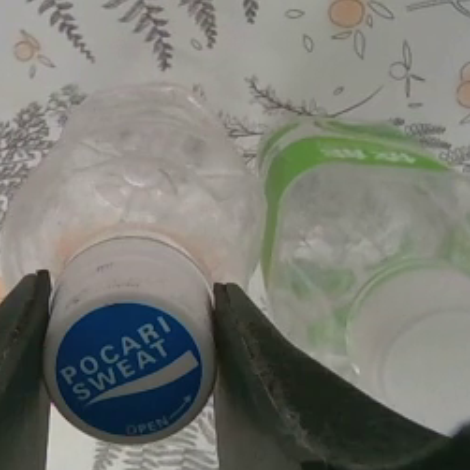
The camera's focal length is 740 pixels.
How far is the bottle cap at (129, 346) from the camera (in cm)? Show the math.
Actual size ≈ 3.6 cm
Edges: (129, 236), (129, 444)
Size in the image = 444 − 236 = 208 px
Depth = focal length × actual size ÷ size in the image = 740 × 3.6 ÷ 208 = 12.8 cm
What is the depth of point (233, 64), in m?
0.287
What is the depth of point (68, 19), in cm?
28.8
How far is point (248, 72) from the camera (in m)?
0.288
